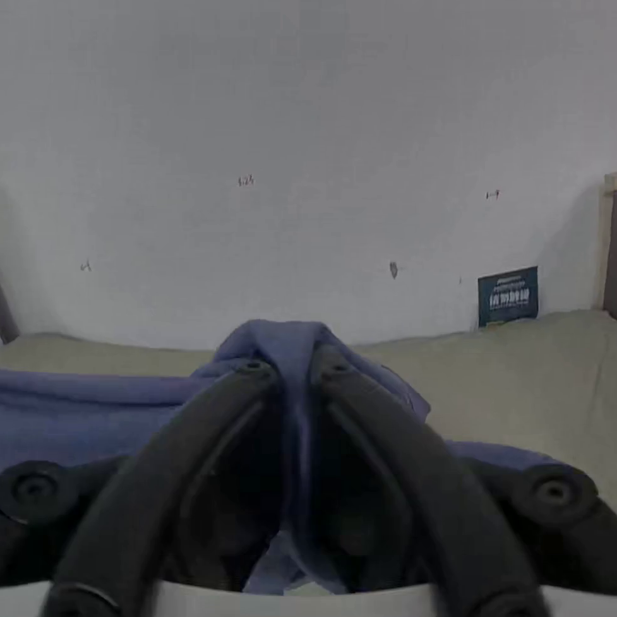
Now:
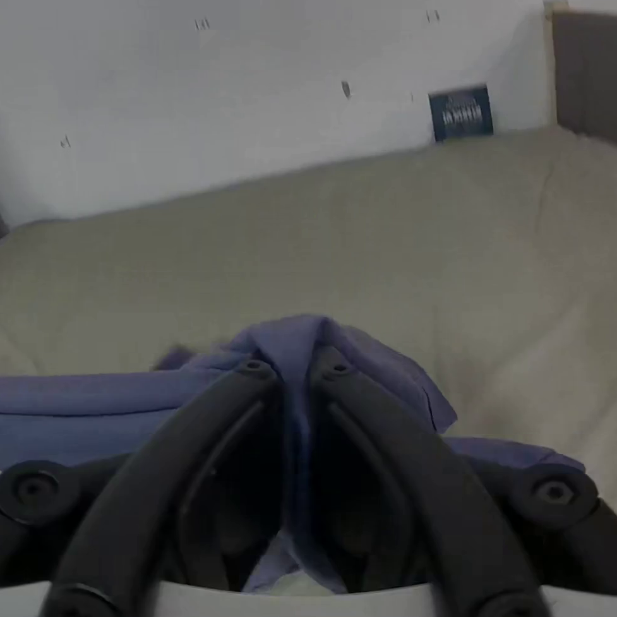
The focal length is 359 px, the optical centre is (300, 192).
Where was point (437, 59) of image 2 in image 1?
[490, 241]
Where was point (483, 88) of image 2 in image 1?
[533, 270]
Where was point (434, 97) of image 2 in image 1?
[483, 280]
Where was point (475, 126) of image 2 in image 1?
[521, 309]
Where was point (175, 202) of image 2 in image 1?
[199, 360]
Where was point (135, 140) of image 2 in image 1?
[161, 285]
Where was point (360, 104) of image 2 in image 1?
[406, 285]
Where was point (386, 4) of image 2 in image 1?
[445, 182]
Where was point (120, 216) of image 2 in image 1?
[138, 361]
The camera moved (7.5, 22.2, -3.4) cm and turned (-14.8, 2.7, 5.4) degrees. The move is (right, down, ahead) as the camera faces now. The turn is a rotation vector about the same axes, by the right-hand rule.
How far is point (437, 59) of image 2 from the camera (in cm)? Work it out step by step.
Same point in image 1: (490, 241)
Lens distortion: too large to triangulate
Estimated depth ~ 88.6 cm
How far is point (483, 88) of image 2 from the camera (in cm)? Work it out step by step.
Same point in image 1: (533, 270)
Lens distortion: too large to triangulate
Estimated depth ~ 90.1 cm
